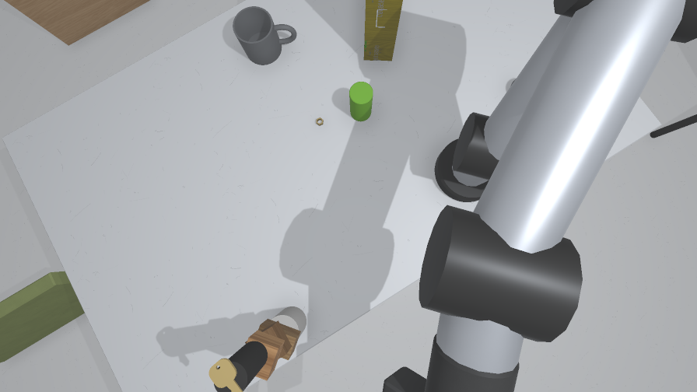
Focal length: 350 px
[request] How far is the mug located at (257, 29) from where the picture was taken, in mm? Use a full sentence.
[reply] The mug located at (257, 29) is at a depth of 697 millimeters.
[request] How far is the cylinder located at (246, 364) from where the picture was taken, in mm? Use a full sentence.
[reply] The cylinder located at (246, 364) is at a depth of 358 millimeters.
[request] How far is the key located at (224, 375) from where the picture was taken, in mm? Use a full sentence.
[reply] The key located at (224, 375) is at a depth of 345 millimeters.
